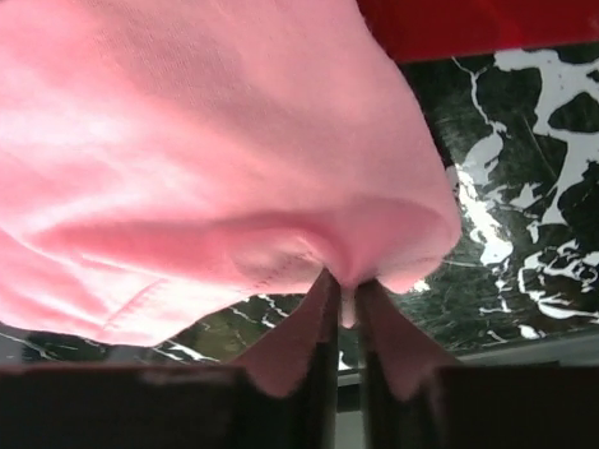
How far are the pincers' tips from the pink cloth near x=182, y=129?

~6.4 centimeters

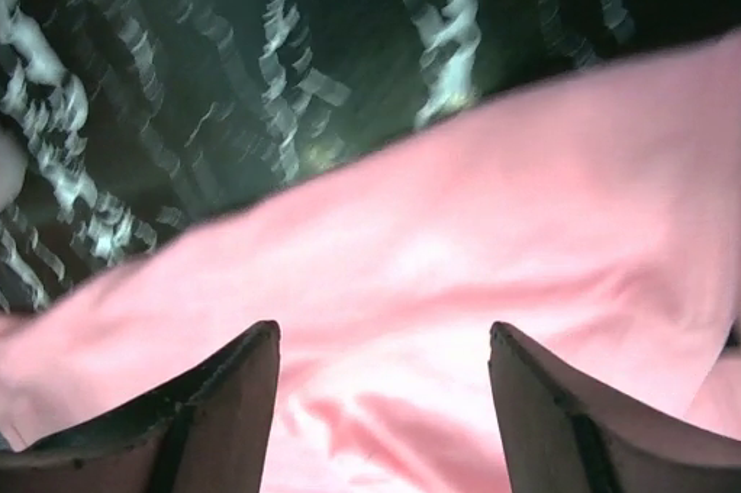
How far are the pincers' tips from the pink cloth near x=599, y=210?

~8.5 centimeters

